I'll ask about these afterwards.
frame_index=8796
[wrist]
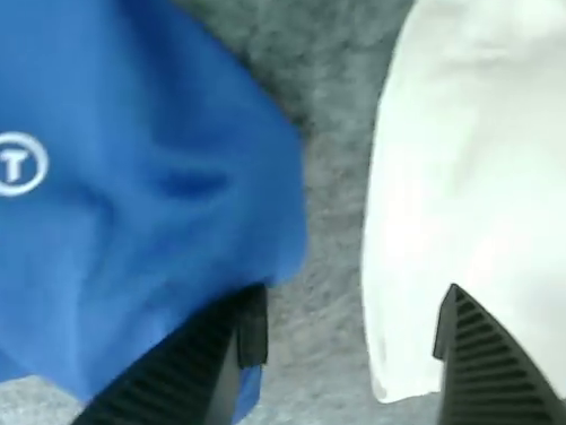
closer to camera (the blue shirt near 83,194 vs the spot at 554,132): The blue shirt near 83,194.
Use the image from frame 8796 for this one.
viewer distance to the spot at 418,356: 7.3 in.
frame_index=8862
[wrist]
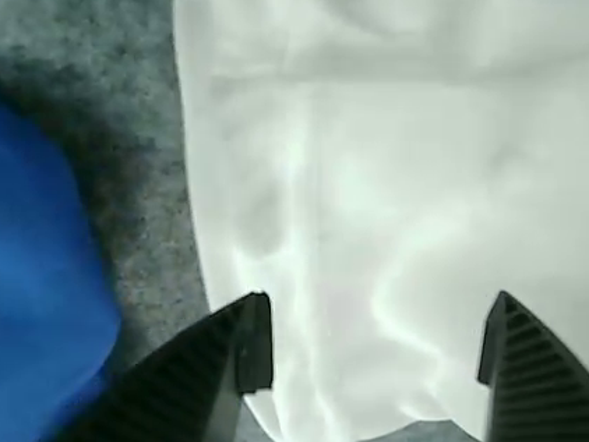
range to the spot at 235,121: 5.0 in.
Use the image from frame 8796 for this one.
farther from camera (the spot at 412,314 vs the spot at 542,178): The spot at 412,314.
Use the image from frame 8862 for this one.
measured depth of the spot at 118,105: 4.8 in.
